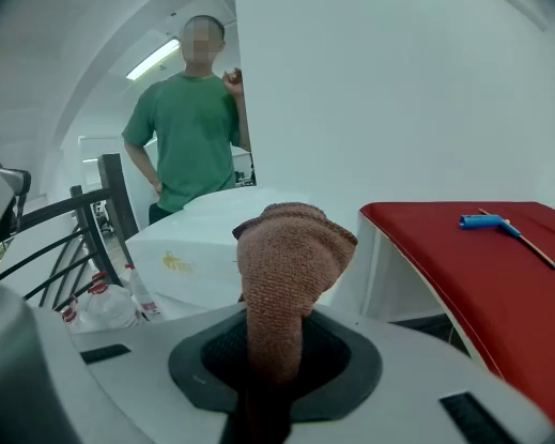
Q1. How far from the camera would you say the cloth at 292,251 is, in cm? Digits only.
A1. 7.9

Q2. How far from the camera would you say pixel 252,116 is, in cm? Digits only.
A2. 51.3

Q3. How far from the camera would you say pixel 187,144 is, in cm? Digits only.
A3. 54.6

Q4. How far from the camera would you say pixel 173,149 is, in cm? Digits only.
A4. 54.2

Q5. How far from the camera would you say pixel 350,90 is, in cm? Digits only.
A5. 41.7

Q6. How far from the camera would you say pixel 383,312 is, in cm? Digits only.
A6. 61.4

